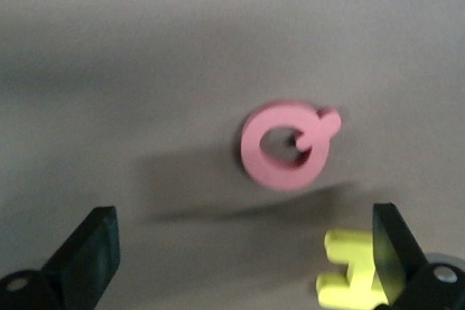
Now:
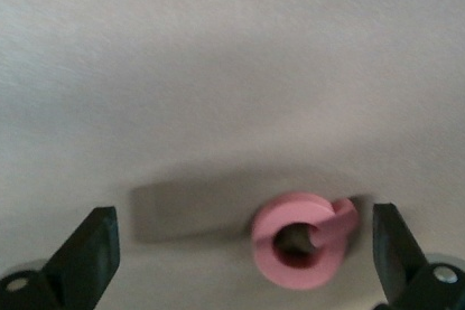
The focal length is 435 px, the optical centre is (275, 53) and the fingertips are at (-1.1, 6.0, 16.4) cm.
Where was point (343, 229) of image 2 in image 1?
[327, 133]
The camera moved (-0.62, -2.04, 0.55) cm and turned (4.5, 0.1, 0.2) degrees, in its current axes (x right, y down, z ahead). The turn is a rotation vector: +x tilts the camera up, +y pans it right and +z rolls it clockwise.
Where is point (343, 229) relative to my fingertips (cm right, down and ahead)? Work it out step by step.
Same point in image 1: (327, 133)
Lens distortion: small
Corrected for the turn = (327, 133) rotated by (-4.5, -0.1, -0.2) degrees = (327, 169)
Disparity in y = 169 - 229 = -60 px
Pixels from centre = 169 - 53 = 116 px
Depth = (focal length × move down - pixels from centre × move ahead) / disparity = (435 × (-2.04) - 116 × 0.55) / (-60) = (-887.4 - 63.8) / (-60) = -951.2 / (-60) = 15.9 cm
Right of the camera = (x - centre x) × depth / focal length = (343 - 275) × 15.9 / 435 = 2.5 cm
Down from the camera = (y - centre y) × depth / focal length = (229 - 53) × 15.9 / 435 = 6.4 cm
From the fingertips = (right, down, depth) - fingertips = (2.5, 6.4, 15.9) - (-1.1, 6.0, 16.4) = (3.6, 0.4, -0.5) cm
Would closing now pinch that exact spot? maybe
